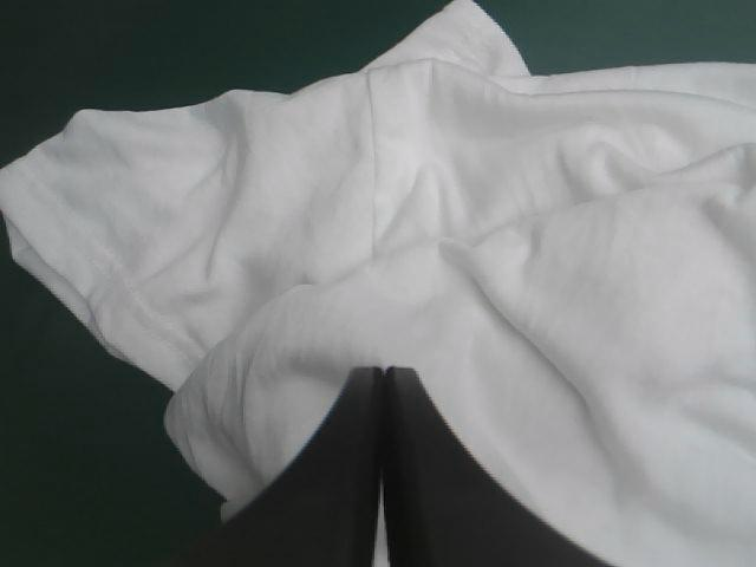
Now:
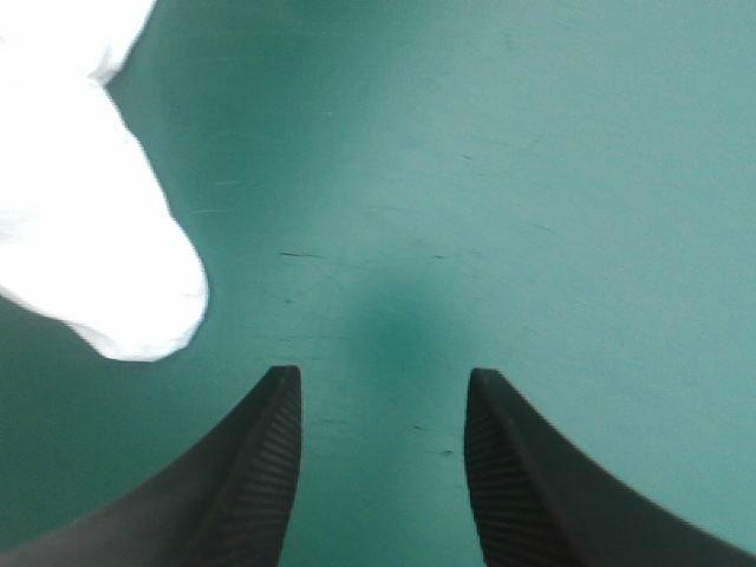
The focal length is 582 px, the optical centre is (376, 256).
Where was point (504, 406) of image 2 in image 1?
on the gripper
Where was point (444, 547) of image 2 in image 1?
out of view
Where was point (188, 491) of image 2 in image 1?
on the gripper
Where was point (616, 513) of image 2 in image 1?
on the gripper
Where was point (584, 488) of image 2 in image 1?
on the gripper
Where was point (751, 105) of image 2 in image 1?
out of view
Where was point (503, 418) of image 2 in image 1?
on the gripper
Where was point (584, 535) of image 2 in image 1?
on the gripper
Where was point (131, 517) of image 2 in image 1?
on the gripper
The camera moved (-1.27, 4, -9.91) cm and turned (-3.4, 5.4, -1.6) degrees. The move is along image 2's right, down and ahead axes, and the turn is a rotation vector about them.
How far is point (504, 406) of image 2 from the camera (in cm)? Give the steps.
Same point in image 1: it moves with the camera, so can't triangulate
Depth by eye ≈ 10.0 cm
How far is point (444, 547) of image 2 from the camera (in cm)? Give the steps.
Same point in image 1: out of view, so can't triangulate
Depth by eye ≈ 29.4 cm
